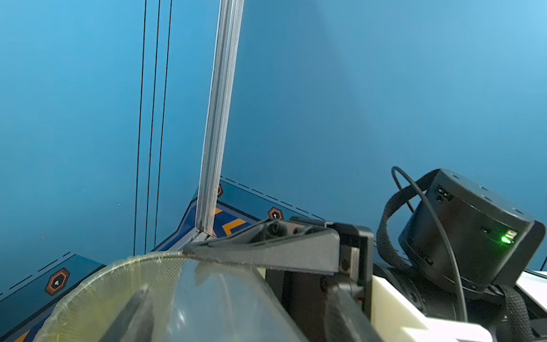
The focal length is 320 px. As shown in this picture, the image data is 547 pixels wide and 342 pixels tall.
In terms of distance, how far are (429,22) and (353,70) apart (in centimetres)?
16.7

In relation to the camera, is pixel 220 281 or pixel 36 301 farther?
pixel 36 301

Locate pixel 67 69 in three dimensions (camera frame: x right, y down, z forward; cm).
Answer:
(-31.5, -14.4, 44.9)

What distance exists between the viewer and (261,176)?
0.901 m

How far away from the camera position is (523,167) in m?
0.661

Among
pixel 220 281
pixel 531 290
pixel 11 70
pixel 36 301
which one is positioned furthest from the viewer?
pixel 36 301

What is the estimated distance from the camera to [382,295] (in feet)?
0.612

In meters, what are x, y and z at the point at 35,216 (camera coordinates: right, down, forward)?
(-0.377, 0.066, 0.487)

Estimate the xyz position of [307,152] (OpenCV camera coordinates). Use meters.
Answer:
(0.081, -0.047, 0.823)

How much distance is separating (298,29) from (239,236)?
64.3cm

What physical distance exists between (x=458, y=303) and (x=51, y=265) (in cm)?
60.4

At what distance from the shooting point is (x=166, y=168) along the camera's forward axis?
76.8 centimetres

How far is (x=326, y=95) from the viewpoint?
757 mm

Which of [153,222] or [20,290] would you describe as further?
[153,222]

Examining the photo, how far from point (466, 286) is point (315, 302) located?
10.6 cm

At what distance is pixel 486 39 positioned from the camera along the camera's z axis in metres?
0.611

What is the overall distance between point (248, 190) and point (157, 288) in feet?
1.642

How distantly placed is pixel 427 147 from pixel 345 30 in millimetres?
291

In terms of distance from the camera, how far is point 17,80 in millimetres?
387

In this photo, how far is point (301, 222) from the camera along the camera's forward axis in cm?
21.4

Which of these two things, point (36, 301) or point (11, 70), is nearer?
point (11, 70)

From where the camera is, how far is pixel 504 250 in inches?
8.63

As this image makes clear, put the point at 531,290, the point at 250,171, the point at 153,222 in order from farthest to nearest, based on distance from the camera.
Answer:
1. the point at 250,171
2. the point at 153,222
3. the point at 531,290
